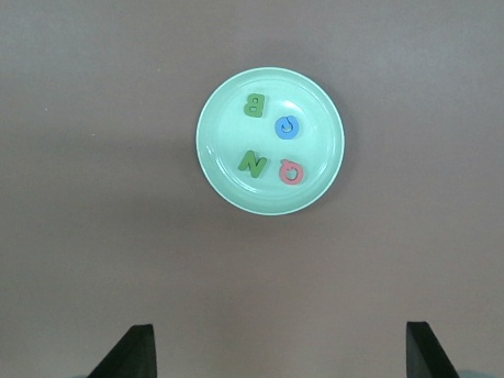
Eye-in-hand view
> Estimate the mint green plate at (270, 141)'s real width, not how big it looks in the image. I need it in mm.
It's about 197 mm across.
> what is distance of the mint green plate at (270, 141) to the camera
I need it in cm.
Depth: 58.9 cm.
